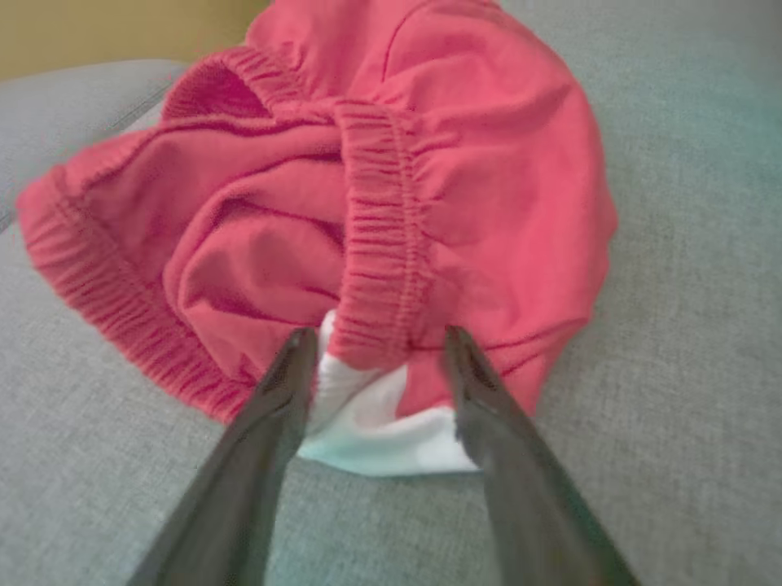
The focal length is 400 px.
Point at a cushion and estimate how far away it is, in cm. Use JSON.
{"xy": [713, 342], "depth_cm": 11.5}
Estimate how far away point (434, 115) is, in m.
0.10
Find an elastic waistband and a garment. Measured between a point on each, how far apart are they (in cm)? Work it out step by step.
Elastic waistband: pixel (380, 268), depth ≈ 9.2 cm
Garment: pixel (477, 146), depth ≈ 10.2 cm
Difference across the image ≈ 4.1 cm
Depth difference = 10.2 − 9.2 = 1.0 cm
Straight-line distance = √(difference across the image² + depth difference²) = √(4.1² + 1.0²) = 4.2 cm
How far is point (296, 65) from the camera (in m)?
0.13
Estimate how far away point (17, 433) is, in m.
0.14
